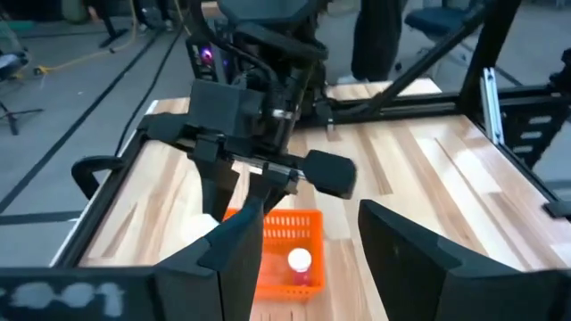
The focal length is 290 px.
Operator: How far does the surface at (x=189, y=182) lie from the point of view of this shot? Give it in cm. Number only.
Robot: 53.6
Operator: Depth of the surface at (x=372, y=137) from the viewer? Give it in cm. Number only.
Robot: 60.1
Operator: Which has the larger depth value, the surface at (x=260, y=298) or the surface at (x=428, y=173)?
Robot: surface at (x=428, y=173)
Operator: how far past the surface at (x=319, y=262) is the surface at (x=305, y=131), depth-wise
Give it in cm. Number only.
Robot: 29.6
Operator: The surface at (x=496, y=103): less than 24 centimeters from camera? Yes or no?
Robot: No
